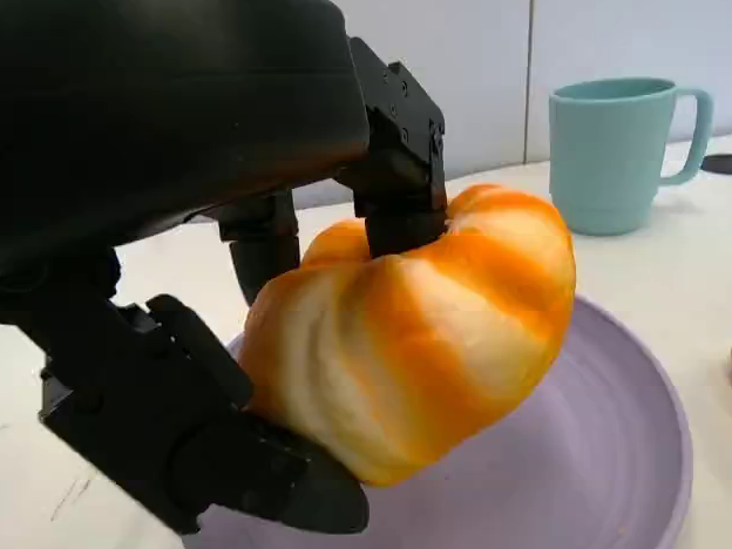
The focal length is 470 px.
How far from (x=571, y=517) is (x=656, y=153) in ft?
0.831

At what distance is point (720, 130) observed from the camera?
0.490 meters

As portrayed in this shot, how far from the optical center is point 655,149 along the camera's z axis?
0.992 ft

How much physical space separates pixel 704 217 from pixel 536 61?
20.6 centimetres

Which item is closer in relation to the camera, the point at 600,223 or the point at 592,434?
the point at 592,434

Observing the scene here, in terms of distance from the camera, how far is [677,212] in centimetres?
35.8

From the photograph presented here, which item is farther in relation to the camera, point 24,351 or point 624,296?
point 24,351

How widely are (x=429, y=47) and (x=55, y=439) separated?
41.0cm

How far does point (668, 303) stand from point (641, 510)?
0.517 ft

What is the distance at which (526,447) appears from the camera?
0.631ft

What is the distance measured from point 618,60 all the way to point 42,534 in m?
0.549

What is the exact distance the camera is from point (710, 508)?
0.164m

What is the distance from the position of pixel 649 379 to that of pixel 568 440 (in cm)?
4.2

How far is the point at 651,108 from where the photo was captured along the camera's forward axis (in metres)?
0.284

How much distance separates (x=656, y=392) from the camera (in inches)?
7.10

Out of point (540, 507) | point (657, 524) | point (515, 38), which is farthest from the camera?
point (515, 38)

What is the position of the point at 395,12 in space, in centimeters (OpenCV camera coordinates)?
(2.6, -23.0, 40.1)

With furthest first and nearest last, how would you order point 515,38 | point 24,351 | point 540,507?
1. point 515,38
2. point 24,351
3. point 540,507

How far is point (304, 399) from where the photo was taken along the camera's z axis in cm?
10.4

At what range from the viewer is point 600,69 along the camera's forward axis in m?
0.440

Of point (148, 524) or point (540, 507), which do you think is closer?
point (540, 507)

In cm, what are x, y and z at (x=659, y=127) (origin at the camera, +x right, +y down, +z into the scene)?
(19.1, -9.6, 29.3)

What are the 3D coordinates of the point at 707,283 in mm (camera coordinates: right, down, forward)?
(211, 5, 278)
